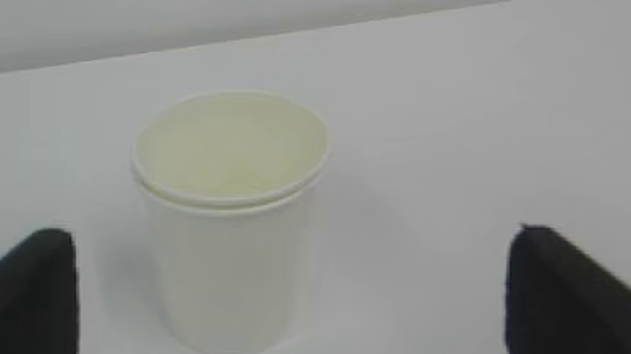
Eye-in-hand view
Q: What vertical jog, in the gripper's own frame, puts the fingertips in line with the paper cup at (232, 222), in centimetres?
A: 6.9 cm down.
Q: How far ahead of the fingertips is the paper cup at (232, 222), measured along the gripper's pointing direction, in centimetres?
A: 13.1 cm.
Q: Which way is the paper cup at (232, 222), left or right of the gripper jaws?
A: Left.
